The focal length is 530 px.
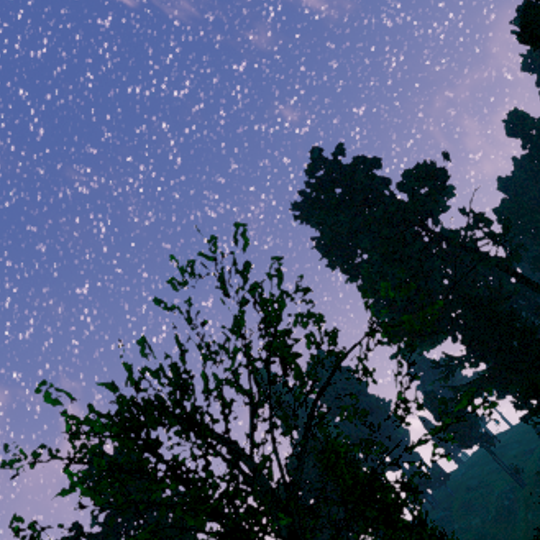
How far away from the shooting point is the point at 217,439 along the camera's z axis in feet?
51.4

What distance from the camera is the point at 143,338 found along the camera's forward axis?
57.3ft

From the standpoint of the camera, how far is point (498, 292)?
7580 cm

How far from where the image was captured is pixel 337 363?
1582cm

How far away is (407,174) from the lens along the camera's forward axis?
69.4m
